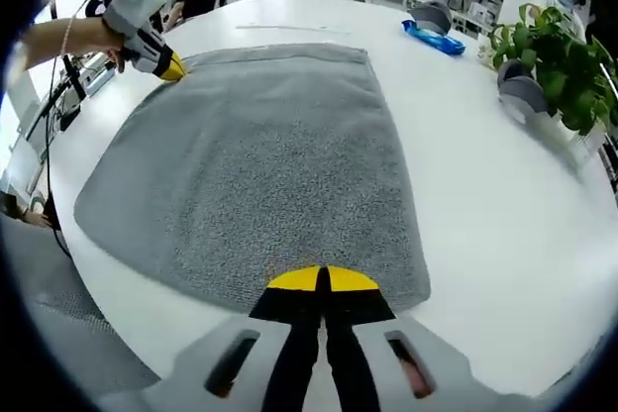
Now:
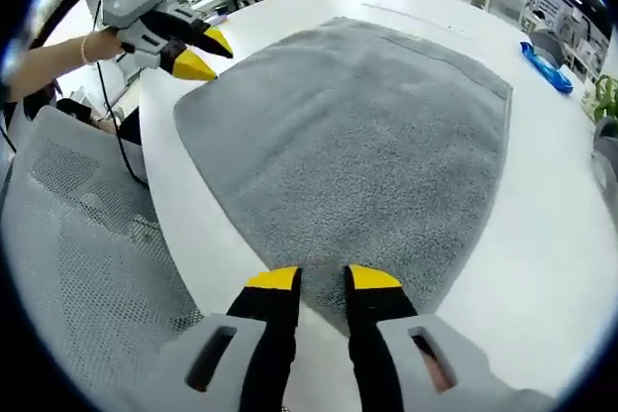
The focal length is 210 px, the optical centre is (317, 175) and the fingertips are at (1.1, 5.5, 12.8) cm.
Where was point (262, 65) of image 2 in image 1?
[136, 132]
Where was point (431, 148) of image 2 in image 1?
[324, 131]
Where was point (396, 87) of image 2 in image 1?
[265, 97]
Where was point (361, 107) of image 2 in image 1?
[245, 127]
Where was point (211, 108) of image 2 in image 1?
[108, 193]
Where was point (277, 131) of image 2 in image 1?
[180, 187]
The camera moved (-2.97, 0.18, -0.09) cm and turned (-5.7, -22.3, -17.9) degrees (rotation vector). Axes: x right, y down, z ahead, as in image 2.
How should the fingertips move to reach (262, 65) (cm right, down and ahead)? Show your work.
In image 1: (136, 132)
Lens distortion: too large to triangulate
Estimated depth ≈ 26.0 cm
Right of the camera ≈ -7.6 cm
Down from the camera ≈ -15.4 cm
Offset = (right, down, depth) − fingertips = (-7.6, -15.4, 26.0) − (1.1, 5.5, 12.8) = (-8.7, -20.9, 13.2) cm
Is that point where the fingertips would close? no
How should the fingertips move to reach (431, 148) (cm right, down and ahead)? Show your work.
In image 1: (324, 131)
Lens distortion: too large to triangulate
Estimated depth ≈ 15.6 cm
Right of the camera ≈ 9.5 cm
Down from the camera ≈ -2.3 cm
Offset = (right, down, depth) − fingertips = (9.5, -2.3, 15.6) − (1.1, 5.5, 12.8) = (8.4, -7.8, 2.8) cm
Is that point where the fingertips would close? no
